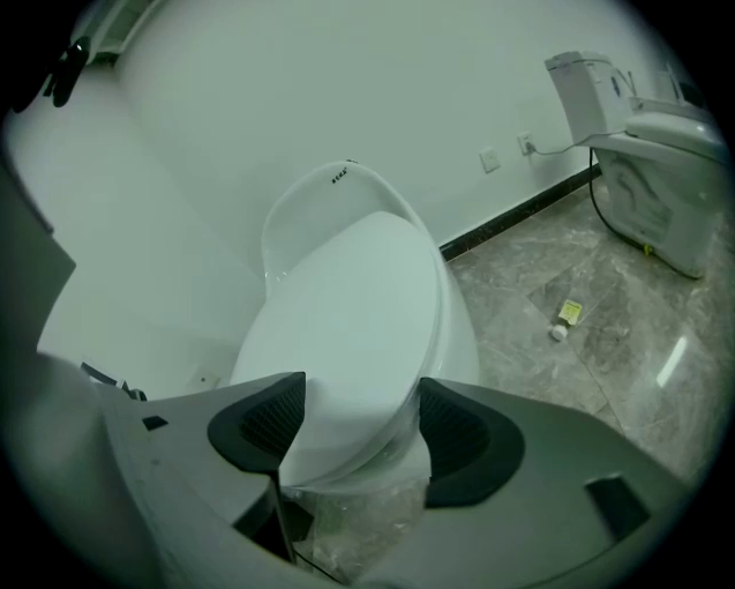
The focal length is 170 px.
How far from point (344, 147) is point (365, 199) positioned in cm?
39.1

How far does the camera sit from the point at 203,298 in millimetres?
546

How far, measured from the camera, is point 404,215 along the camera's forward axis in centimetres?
28.9

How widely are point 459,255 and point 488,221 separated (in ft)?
0.693

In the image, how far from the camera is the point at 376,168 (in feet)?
1.904

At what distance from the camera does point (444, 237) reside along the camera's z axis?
731mm

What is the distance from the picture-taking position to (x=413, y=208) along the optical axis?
0.664 m

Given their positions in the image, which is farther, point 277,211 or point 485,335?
point 485,335

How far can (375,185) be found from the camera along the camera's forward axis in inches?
13.35

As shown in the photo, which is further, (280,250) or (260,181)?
(260,181)

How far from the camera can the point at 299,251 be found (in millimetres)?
431

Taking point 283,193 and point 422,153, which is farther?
point 283,193

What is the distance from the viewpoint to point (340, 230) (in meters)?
0.401

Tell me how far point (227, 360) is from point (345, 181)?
28.55 inches

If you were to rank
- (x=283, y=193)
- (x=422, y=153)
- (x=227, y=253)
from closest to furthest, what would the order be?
(x=422, y=153) → (x=283, y=193) → (x=227, y=253)

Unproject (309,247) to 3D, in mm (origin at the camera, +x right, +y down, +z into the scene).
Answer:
(-148, -120, 427)

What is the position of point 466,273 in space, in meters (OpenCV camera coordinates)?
(0.417, -0.089, 0.673)

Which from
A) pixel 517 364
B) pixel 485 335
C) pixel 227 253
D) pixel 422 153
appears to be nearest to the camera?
pixel 517 364

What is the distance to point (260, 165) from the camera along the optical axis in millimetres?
556

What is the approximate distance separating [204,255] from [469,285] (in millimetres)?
1143

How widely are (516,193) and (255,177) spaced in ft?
3.794

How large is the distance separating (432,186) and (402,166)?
0.143 metres

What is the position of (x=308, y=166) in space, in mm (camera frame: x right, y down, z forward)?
(-231, -503, 576)
